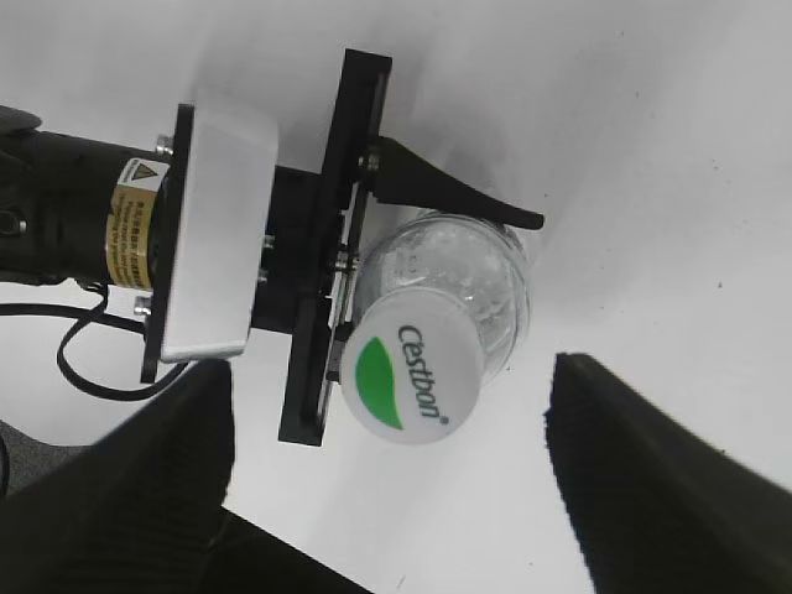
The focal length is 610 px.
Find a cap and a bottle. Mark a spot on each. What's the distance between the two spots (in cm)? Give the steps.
Cap: at (413, 358), depth ≈ 12.8 cm
Bottle: at (441, 308), depth ≈ 13.2 cm
Gap in the image plane ≈ 1.2 cm
Depth gap = 13.2 − 12.8 = 0.4 cm
Distance = √(gap in the image plane² + depth gap²) = √(1.2² + 0.4²) = 1.3 cm
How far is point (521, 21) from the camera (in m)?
0.28
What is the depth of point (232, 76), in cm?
31.0
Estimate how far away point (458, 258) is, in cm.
19.8
